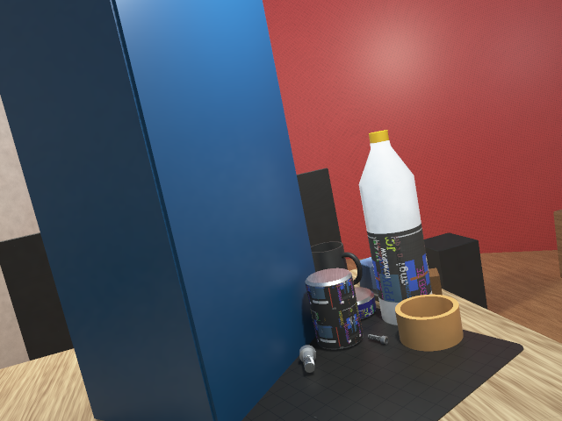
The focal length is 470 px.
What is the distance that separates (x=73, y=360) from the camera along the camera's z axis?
0.89 m

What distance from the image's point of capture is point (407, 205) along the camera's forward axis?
2.377 ft

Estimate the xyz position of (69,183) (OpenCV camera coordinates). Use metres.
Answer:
(-0.256, -0.032, 0.568)

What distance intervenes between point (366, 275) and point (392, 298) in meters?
0.18

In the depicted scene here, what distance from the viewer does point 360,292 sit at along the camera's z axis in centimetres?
84.0

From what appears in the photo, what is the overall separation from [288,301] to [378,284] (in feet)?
0.53

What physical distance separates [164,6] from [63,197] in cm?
26.0

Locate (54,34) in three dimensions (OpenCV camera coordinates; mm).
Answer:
(-251, -195, 520)

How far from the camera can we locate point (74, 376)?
819mm

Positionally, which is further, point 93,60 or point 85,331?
point 85,331

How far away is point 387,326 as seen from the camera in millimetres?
763

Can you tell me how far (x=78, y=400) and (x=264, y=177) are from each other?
453 millimetres

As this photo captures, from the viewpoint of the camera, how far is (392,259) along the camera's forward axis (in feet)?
2.42

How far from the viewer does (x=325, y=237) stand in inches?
54.17

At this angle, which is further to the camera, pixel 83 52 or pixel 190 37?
pixel 190 37

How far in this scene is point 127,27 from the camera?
19.07 inches

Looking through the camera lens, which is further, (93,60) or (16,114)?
(16,114)
